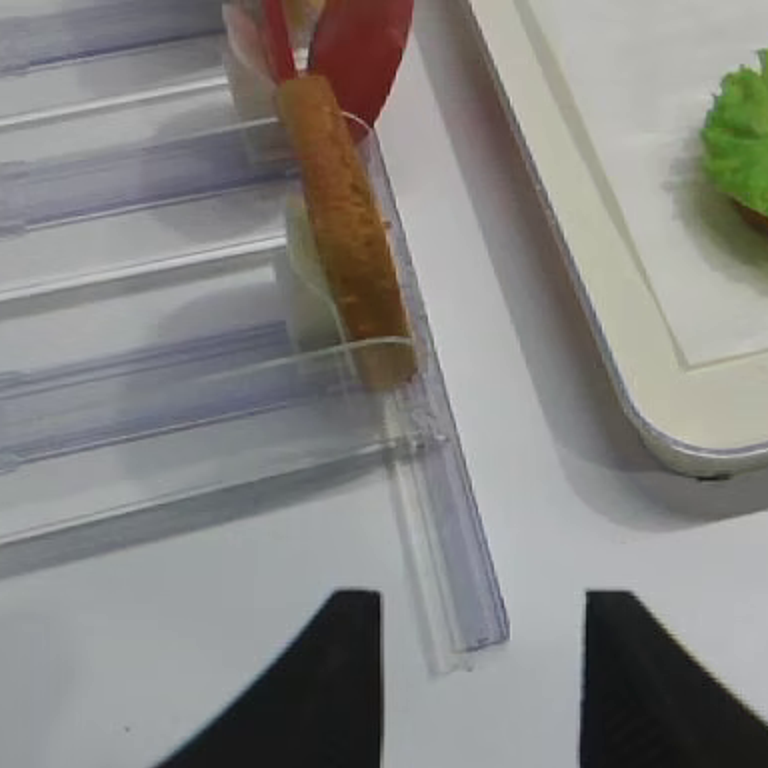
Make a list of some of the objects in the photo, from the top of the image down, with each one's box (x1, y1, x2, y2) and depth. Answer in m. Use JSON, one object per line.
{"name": "red tomato slice", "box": [308, 0, 414, 128], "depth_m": 0.372}
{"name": "red tomato slice", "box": [260, 0, 296, 84], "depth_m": 0.352}
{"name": "brown bread slice", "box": [276, 74, 416, 390], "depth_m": 0.267}

